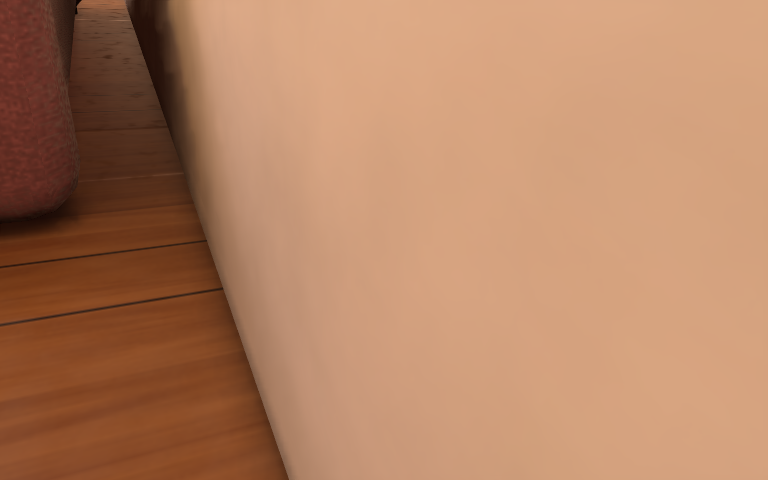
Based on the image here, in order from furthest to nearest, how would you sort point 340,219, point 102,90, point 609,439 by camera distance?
point 102,90
point 340,219
point 609,439

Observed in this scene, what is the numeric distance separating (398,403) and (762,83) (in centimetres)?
20.8

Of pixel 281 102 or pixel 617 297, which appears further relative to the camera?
pixel 281 102

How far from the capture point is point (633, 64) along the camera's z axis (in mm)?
121

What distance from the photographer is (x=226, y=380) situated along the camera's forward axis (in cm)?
64.4

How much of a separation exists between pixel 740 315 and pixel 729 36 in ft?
0.17

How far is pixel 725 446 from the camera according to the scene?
0.11 metres

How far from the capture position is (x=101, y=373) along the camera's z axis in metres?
0.64

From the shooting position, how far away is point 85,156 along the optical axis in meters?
1.15

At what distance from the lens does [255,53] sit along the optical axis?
433 millimetres

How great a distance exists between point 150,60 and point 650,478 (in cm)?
173.0

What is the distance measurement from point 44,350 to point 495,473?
0.64 m

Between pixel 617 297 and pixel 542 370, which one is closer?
pixel 617 297

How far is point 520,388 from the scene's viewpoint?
175 mm

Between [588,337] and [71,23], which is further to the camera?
[71,23]

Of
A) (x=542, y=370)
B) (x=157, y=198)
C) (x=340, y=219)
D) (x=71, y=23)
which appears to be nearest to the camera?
(x=542, y=370)

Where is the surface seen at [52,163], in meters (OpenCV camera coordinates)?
(-0.500, -0.115, 0.840)

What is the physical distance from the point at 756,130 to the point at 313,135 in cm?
25.8

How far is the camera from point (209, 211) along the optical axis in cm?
82.5

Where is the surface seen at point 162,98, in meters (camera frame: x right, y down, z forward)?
(-0.545, -0.348, 1.370)

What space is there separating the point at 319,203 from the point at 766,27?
0.26 meters

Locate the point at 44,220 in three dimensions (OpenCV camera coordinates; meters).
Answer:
(-0.557, -0.032, 0.913)

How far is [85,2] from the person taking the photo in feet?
8.85
